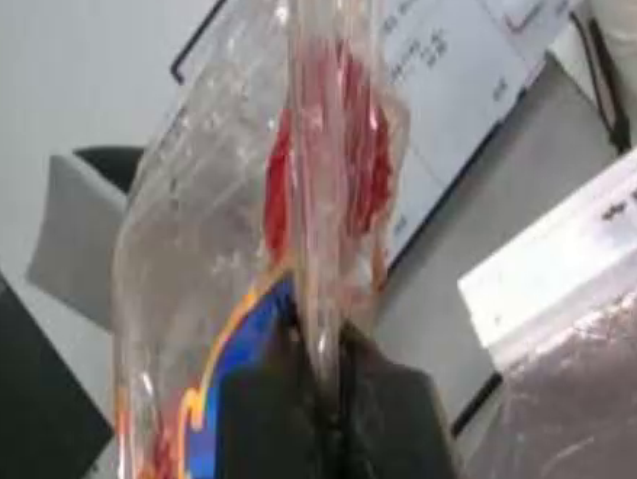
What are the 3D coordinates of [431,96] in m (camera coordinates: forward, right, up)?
(2.849, 0.426, 0.406)

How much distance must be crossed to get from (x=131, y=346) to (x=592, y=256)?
16.0 cm

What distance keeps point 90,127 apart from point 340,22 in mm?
2923

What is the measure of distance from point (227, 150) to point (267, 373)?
4.9cm

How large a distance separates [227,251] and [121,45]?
2.911 metres

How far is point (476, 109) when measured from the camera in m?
2.864

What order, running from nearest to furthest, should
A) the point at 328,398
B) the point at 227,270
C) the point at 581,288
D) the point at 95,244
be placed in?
the point at 328,398 → the point at 227,270 → the point at 581,288 → the point at 95,244

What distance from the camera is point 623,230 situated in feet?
0.771

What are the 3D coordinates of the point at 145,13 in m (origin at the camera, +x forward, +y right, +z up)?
(2.894, -0.709, 0.681)

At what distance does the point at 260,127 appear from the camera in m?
0.150

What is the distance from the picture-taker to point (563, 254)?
251mm

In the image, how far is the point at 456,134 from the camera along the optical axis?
285.3cm

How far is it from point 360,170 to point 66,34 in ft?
9.835

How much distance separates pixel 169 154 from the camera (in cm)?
16.0

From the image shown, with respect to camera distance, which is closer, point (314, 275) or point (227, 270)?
point (314, 275)

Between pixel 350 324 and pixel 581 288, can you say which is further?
pixel 581 288

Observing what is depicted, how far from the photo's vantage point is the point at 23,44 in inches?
113.06

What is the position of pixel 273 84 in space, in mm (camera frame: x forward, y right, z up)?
(149, -10, 24)

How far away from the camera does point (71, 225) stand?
1.508 metres

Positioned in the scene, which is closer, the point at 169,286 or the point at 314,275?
the point at 314,275

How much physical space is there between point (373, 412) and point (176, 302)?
59 mm

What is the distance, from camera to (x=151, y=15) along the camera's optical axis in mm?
2894

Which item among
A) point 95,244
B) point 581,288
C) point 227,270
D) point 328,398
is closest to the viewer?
point 328,398
